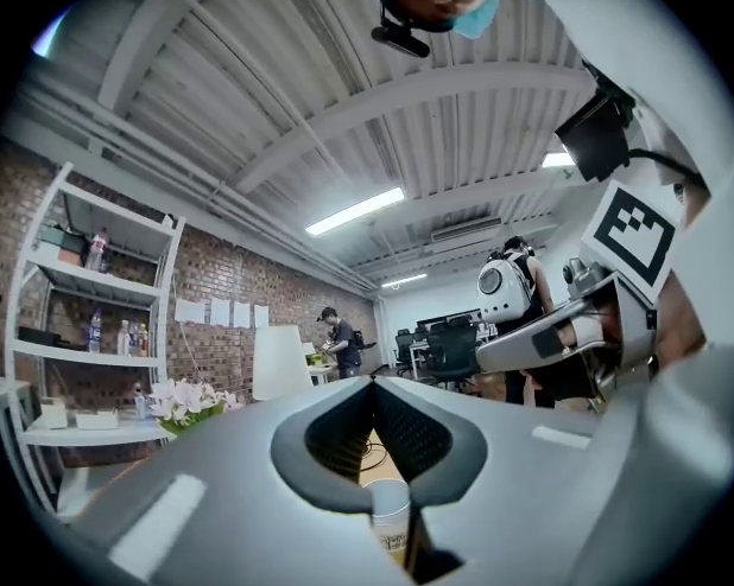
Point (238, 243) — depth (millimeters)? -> 1950 millimeters
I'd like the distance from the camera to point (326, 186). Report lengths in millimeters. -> 2068 millimeters
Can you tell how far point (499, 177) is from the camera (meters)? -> 2.016 meters
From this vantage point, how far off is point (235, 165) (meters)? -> 1.457 meters
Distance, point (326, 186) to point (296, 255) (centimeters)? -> 138.4 centimeters
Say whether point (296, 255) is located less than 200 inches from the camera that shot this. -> yes
